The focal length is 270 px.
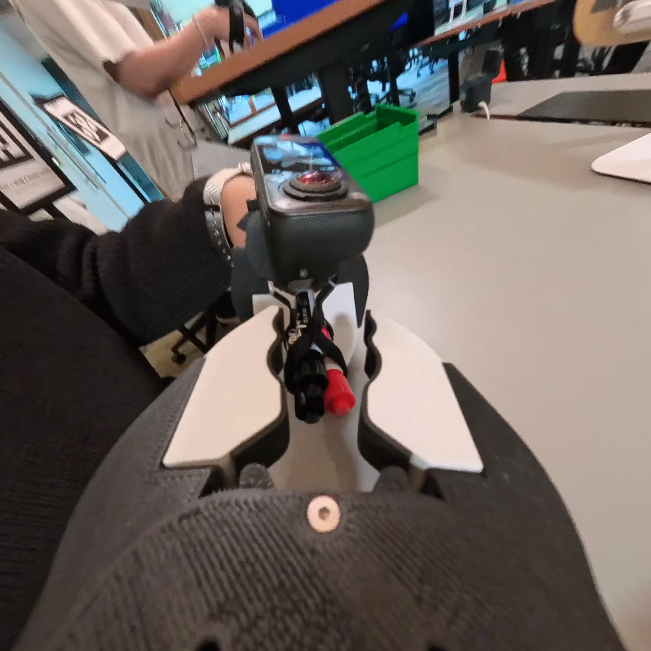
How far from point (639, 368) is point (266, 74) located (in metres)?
0.84

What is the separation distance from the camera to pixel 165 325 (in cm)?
33.3

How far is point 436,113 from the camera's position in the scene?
0.69 metres

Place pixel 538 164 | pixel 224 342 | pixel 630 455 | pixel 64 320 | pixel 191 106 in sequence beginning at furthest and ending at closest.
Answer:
pixel 191 106, pixel 538 164, pixel 64 320, pixel 630 455, pixel 224 342

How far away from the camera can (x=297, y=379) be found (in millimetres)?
161

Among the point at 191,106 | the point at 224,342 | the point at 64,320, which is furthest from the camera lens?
the point at 191,106

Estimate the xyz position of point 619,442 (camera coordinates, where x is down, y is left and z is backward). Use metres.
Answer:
(0.068, -0.171, -0.159)

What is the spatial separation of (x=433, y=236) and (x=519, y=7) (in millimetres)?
2234

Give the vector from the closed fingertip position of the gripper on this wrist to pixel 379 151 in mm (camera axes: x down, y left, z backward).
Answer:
(-267, -85, -284)

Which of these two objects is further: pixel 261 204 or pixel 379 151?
pixel 379 151

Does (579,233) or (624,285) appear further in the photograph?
(579,233)

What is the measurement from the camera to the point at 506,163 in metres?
0.42

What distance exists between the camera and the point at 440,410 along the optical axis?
77mm

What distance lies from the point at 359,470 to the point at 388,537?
0.17m

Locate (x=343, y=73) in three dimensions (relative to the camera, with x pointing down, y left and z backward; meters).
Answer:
(-0.646, -0.046, -0.700)

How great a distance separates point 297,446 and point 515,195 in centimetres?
40.6

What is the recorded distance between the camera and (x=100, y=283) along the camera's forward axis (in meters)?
0.30

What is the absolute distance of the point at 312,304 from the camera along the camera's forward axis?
0.718 feet

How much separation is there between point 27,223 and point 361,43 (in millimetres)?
781

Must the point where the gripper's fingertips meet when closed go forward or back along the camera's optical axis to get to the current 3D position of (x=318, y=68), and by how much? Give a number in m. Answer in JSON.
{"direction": "forward", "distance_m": 0.517}

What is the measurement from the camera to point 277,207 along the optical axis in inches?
3.87

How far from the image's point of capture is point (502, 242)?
0.31 meters

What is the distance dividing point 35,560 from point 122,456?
21.2 cm

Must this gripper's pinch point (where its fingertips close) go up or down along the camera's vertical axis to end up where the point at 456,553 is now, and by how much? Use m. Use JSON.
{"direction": "down", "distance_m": 0.045}

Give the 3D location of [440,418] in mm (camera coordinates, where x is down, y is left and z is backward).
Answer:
(25, -31, -74)

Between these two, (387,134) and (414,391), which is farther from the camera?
(387,134)

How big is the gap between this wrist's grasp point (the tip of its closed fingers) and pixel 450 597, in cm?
11.7
